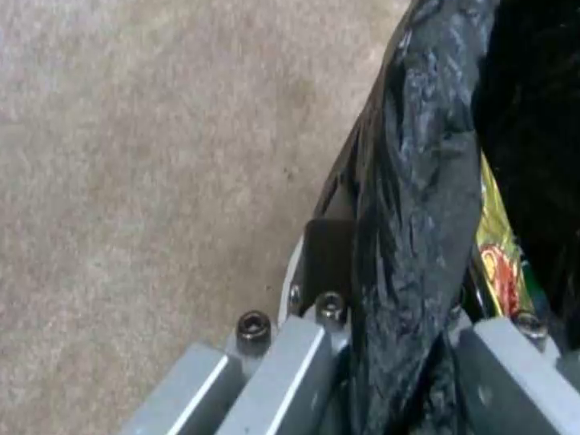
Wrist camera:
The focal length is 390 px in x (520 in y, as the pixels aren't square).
the spot at pixel (223,63) depth estimate - 369 mm
the spot at pixel (199,255) distance from viewpoint - 327 mm
the spot at pixel (153,261) / the spot at pixel (223,63) distance - 150 mm
Euclidean the spot at pixel (199,255)–the spot at pixel (106,271) - 68 mm
range to the spot at pixel (106,271) - 307 mm
distance camera to the spot at pixel (153,261) - 317 mm
the spot at pixel (126,85) camera range - 341 mm
